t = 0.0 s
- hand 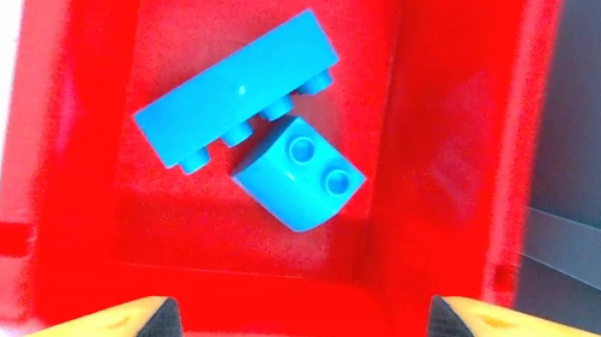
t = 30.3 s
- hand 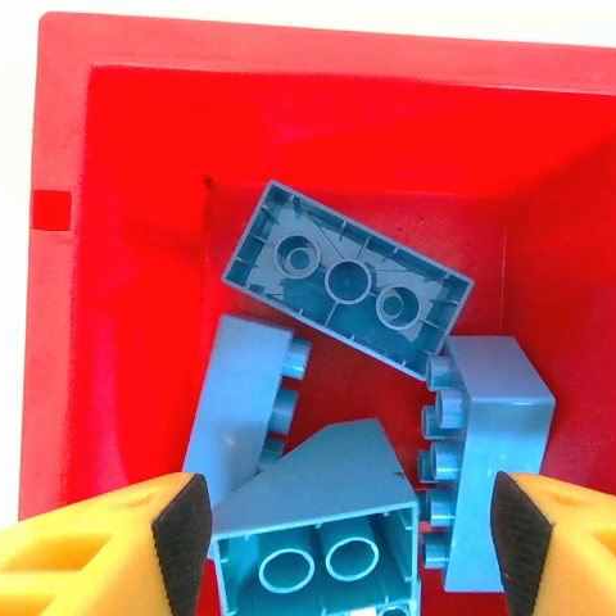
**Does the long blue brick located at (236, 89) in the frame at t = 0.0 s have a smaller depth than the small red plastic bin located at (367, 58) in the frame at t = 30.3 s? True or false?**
False.

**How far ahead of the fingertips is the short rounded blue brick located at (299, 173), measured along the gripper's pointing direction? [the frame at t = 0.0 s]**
0.066 metres.

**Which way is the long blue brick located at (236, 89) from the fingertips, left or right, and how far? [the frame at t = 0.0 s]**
Left by 0.020 metres.

